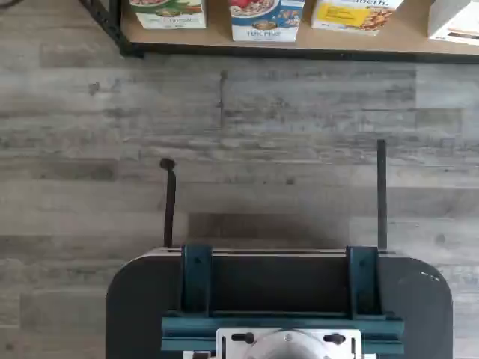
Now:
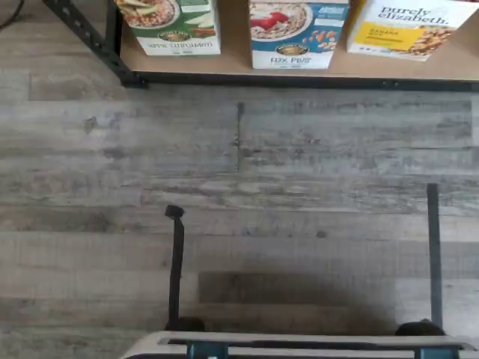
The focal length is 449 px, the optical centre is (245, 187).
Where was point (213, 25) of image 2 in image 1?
[200, 3]
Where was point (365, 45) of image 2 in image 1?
[325, 22]
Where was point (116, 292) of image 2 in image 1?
[119, 230]
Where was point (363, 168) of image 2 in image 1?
[325, 127]
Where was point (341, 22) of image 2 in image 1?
[302, 3]
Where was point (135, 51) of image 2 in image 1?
[133, 25]
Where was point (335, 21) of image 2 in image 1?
[297, 2]
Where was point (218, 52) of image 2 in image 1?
[203, 26]
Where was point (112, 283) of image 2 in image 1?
[116, 222]
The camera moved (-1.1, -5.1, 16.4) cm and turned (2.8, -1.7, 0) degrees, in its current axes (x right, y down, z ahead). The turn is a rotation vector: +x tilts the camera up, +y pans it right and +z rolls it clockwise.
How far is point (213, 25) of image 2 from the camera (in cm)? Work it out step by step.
In image 1: (200, 3)
Lens distortion: small
Corrected for the turn = (200, 3) rotated by (-2.8, 1.7, 0) degrees = (214, 29)
Parallax in y = 29 - 25 = 4 px, too small to triangulate
Depth: about 66.0 cm
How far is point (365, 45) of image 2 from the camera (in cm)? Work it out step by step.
In image 1: (325, 22)
Lens distortion: small
Corrected for the turn = (325, 22) rotated by (-2.8, 1.7, 0) degrees = (337, 46)
Parallax in x = 337 - 365 = -28 px
Pixels from centre = 337 - 245 = 92 px
Depth = (focal length * move right - pixels from centre * move ahead) / parallax = (449 * (-1.1) - 92 * 16.4) / (-28) = (-493.9 - 1508.8) / (-28) = -2002.7 / (-28) = 71.5 cm
